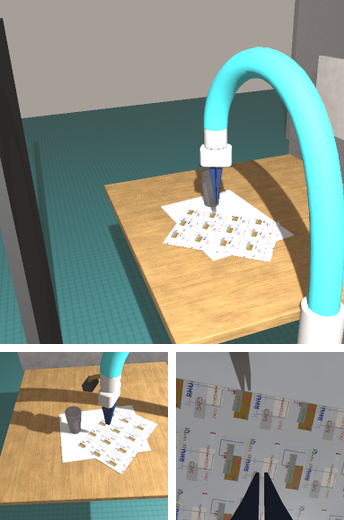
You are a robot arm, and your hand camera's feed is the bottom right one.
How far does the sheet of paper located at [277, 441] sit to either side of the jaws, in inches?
Right 0.7 inches
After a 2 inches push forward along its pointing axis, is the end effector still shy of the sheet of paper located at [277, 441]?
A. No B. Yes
B.
